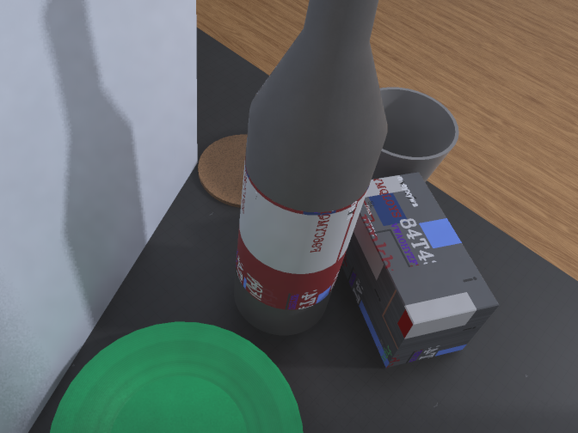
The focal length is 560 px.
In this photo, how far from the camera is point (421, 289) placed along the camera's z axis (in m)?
0.39

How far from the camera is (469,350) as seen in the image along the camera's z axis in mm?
443

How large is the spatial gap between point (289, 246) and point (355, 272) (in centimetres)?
12.4

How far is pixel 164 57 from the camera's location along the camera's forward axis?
38.0 cm

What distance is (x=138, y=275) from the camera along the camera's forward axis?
44.6 centimetres

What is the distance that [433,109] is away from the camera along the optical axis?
0.51 m

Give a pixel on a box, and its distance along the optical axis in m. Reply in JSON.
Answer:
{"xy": [413, 274], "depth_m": 0.395}

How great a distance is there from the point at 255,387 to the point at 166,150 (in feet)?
0.63

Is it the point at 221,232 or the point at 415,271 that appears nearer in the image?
the point at 415,271

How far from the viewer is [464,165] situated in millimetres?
1542

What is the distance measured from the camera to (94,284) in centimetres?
38.8

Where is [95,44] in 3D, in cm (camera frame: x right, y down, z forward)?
(-10.1, -9.0, 28.9)

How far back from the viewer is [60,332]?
36.0 cm

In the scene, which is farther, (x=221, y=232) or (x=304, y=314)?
(x=221, y=232)

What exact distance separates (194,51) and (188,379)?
0.25 meters

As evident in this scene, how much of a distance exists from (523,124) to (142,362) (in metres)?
1.55

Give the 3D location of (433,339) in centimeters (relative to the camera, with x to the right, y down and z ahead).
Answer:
(10.1, 8.7, 40.5)
